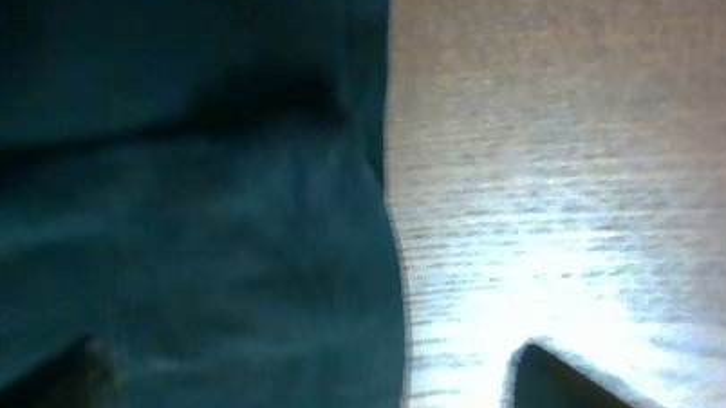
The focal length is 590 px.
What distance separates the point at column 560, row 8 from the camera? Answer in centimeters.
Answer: 14.4 centimeters
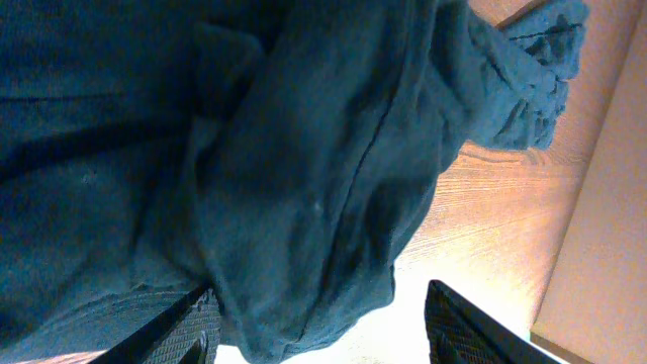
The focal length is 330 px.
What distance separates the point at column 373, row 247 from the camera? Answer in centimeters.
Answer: 11.9 centimeters
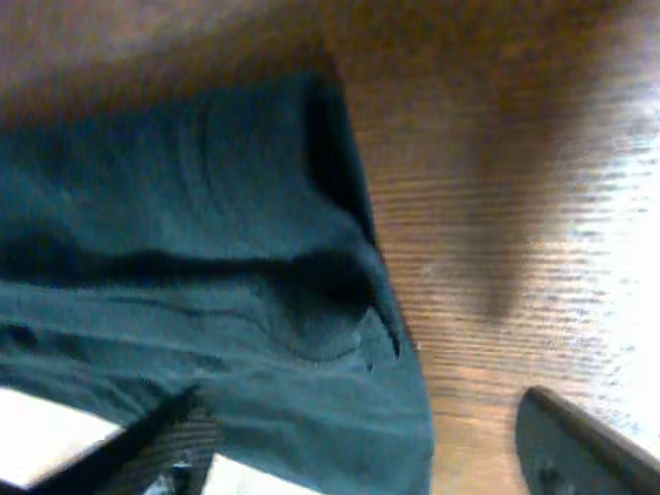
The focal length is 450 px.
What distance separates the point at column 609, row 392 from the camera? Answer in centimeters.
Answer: 10.3 centimeters
